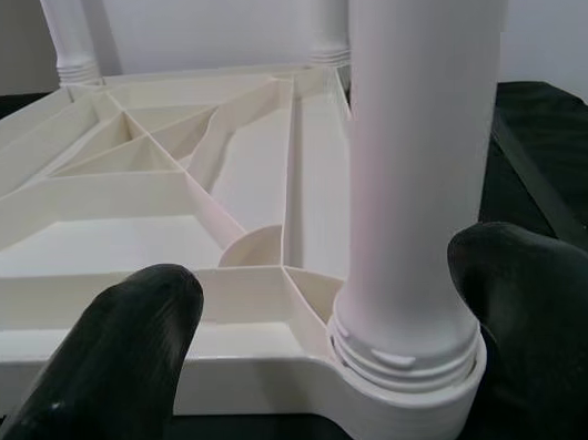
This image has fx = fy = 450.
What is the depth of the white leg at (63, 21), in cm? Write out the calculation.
Real span ≈ 4.1 cm
Endpoints: (49, 25), (84, 16)
Span in the image = sqrt((84 - 49)^2 + (25 - 16)^2) = 36 px
Distance = focal length * real span / span in the image = 450 * 4.1 / 36 = 51.2 cm
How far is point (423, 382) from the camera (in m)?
0.14
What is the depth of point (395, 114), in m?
0.11
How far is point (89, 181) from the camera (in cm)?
28.9
